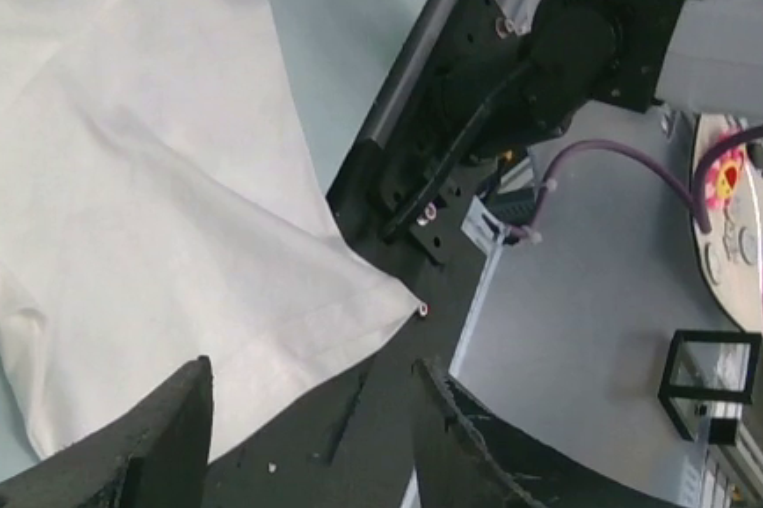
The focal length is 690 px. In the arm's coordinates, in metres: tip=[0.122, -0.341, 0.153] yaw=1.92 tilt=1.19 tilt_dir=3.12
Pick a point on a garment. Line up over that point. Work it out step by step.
Garment: at (27, 137)
Where the gripper would land: (59, 387)
Gap right in the picture ≈ -0.019 m
Gap up in the picture ≈ 0.092 m
Picture right, in the arm's axes = (cos(yaw), sin(yaw)) = (cos(1.92), sin(1.92)) = (-0.342, 0.940)
Picture up, in the arm's axes = (-sin(yaw), cos(yaw)) = (-0.940, -0.342)
Move = gap right * picture right + gap up * picture up = -0.019 * (-0.342, 0.940) + 0.092 * (-0.940, -0.342) = (-0.080, -0.049) m
Target = tip + move = (0.122, -0.341) + (-0.080, -0.049) = (0.042, -0.390) m
Length of the move = sqrt((-0.080)^2 + (-0.049)^2) = 0.094 m
Lined up already (within 0.02 m)? 0.094 >= 0.02, so no
